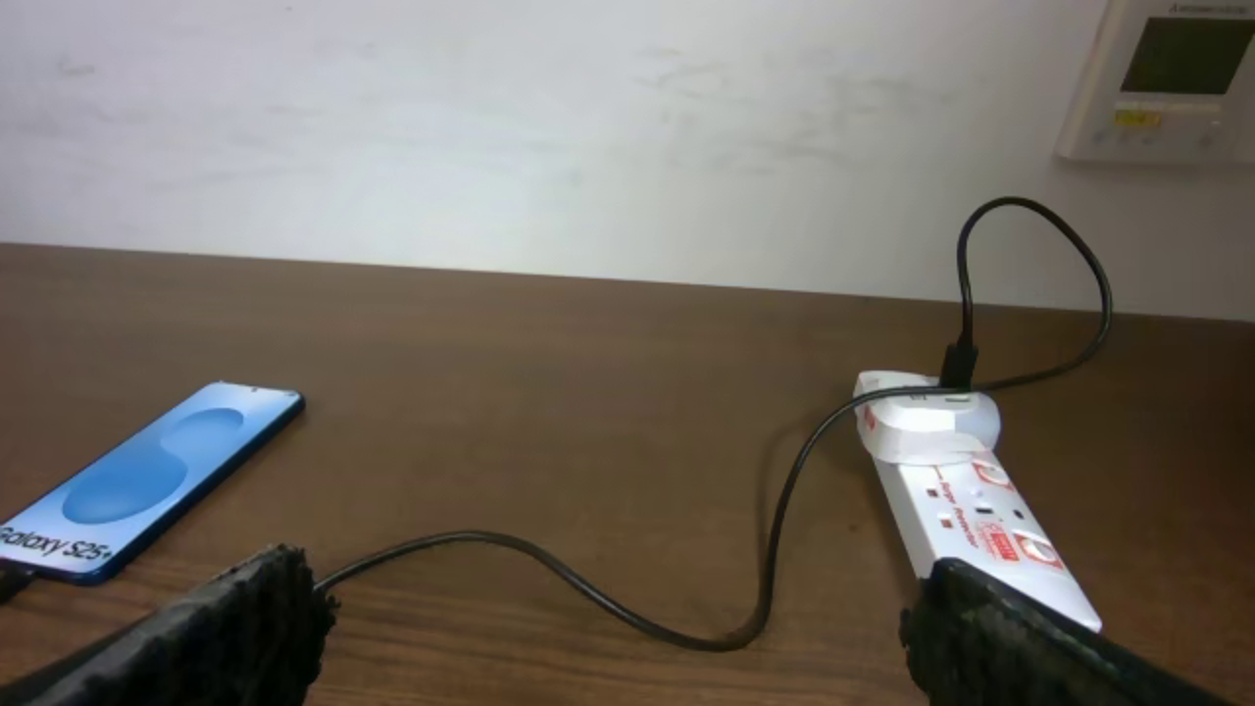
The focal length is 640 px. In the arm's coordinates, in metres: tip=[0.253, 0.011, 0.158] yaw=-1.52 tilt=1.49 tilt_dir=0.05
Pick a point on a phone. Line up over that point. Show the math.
Phone: at (89, 526)
Where the gripper would land: below the picture
Error right in the picture ≈ -0.262 m
Error up in the picture ≈ 0.162 m
Picture right, in the arm's axes = (cos(yaw), sin(yaw)) = (cos(-1.52), sin(-1.52)) = (0.051, -0.999)
Picture up, in the arm's axes = (-sin(yaw), cos(yaw)) = (0.999, 0.051)
Move = error right * picture right + error up * picture up = -0.262 * (0.051, -0.999) + 0.162 * (0.999, 0.051) = (0.148, 0.270) m
Goal = tip + move = (0.253, 0.011) + (0.148, 0.270) = (0.401, 0.281) m
Distance to move = sqrt(0.148^2 + 0.270^2) = 0.308 m
Lined up to begin with (within 0.02 m)? 0.308 >= 0.02, so no
